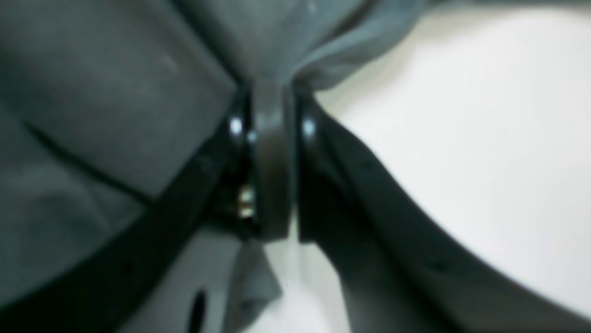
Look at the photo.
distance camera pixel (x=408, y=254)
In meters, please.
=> 0.062
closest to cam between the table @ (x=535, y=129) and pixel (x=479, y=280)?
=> pixel (x=479, y=280)
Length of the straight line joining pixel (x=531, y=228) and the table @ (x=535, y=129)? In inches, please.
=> 1.4
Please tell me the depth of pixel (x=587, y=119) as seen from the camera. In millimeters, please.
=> 140
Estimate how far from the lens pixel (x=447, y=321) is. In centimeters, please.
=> 5.1
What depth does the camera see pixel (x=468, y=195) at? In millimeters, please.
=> 137
